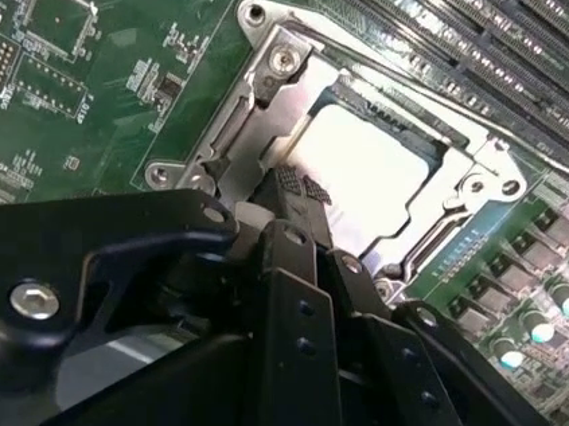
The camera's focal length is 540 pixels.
**Question:** Using depth, how far is the point at (495, 225) from the point at (47, 109)?
**Answer:** 145 millimeters

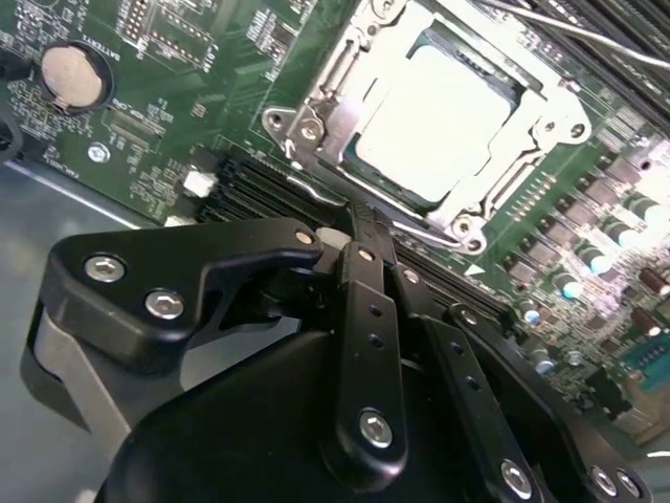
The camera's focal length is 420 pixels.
**Question:** Using depth, how far is the point at (287, 31) from the point at (143, 320)?
**Answer:** 111 millimeters

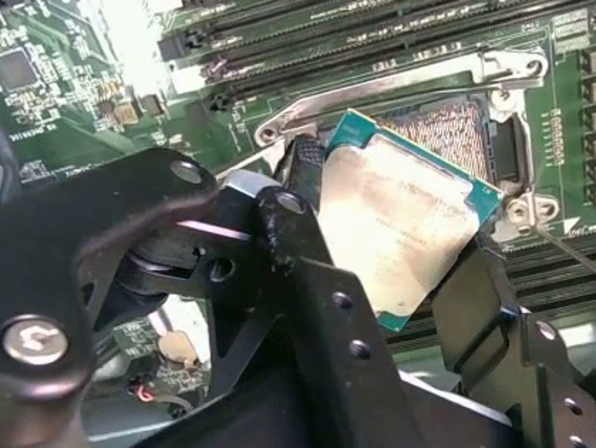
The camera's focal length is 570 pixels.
**Question:** Using depth, how far is the point at (269, 379) from the point at (475, 353)?
**Answer:** 65 millimeters

